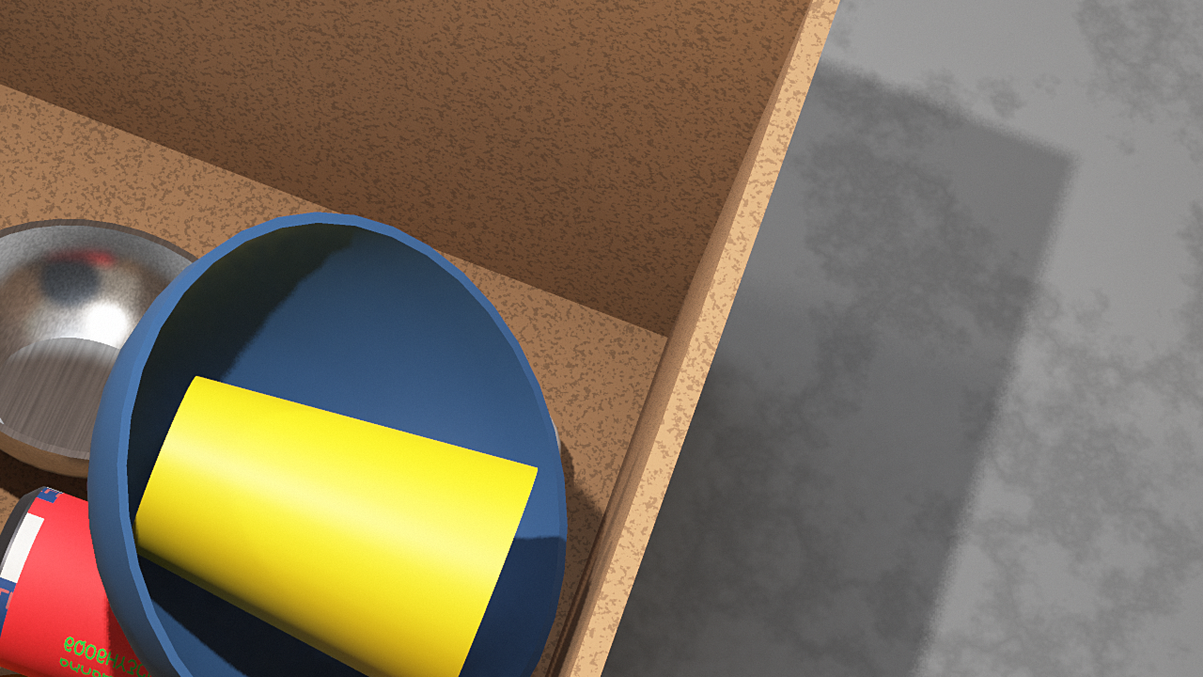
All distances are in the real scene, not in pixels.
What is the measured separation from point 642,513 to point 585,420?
10.31 inches

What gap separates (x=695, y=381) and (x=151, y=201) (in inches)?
12.03

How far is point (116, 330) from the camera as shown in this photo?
4.302 feet

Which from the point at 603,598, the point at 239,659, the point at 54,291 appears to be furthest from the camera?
the point at 54,291

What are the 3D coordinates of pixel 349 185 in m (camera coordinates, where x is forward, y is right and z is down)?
(1.338, -0.082, -0.050)

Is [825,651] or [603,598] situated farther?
[825,651]

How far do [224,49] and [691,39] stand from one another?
0.543 ft

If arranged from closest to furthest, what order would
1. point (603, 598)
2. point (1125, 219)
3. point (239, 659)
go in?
point (603, 598)
point (239, 659)
point (1125, 219)

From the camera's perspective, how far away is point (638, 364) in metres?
1.347

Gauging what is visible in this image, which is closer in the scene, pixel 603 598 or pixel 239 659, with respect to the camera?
pixel 603 598

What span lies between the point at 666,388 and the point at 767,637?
182mm

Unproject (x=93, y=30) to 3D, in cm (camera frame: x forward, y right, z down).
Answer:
(130.9, -16.1, -9.8)

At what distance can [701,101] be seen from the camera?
1.239 metres

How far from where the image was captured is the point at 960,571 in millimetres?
1336

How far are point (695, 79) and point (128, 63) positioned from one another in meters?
0.200

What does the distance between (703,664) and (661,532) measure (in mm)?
47

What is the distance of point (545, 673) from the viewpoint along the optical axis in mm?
1287

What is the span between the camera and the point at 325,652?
110.7cm

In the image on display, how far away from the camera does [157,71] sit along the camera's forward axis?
1317mm

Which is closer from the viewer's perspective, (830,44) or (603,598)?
(603,598)

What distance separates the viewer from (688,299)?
1.280m

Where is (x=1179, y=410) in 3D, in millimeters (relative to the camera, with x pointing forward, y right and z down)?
(1382, 194, 24)

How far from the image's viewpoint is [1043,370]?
1.379m
